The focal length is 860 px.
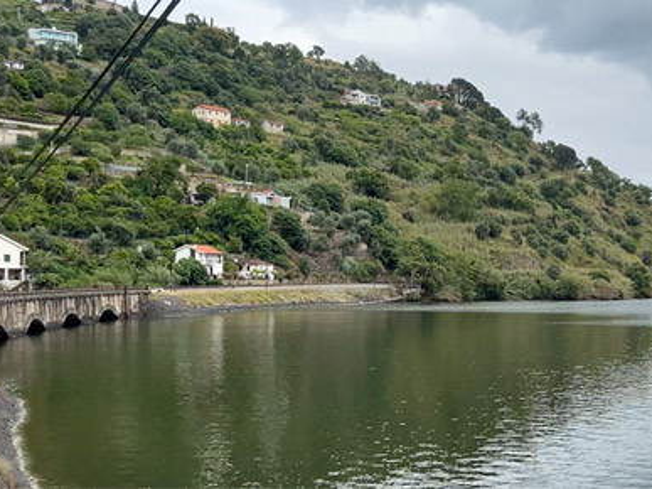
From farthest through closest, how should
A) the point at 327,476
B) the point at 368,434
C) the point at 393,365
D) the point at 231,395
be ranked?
the point at 393,365
the point at 231,395
the point at 368,434
the point at 327,476

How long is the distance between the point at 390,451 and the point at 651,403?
15985 millimetres

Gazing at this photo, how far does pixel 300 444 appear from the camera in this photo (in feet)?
101

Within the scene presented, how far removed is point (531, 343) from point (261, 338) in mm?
21100

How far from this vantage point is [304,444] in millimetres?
30908

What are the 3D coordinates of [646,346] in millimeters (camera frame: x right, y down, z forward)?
(24537, 7852, 63561)

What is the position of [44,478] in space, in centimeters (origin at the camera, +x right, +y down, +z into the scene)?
(-811, 680, 2611)

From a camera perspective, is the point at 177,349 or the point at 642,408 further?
the point at 177,349

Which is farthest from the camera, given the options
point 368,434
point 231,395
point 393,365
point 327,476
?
point 393,365

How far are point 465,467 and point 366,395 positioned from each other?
45.8 feet

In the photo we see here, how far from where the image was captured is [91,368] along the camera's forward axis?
5045 cm

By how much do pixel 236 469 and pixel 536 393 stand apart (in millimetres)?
19614

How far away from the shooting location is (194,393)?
136 feet

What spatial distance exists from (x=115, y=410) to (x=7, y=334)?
3170 cm

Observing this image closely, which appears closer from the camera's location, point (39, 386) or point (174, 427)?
point (174, 427)

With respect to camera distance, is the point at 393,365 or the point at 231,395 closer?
the point at 231,395

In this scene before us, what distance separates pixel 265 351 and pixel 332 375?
37.9 feet

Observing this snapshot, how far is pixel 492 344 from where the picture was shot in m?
64.9

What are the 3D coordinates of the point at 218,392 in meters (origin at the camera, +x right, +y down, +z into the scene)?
(-5.07, 7.05, 41.85)

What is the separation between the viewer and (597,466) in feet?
91.1

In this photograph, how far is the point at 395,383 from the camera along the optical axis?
4510cm

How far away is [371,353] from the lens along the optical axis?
58627 millimetres

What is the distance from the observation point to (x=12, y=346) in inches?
2416
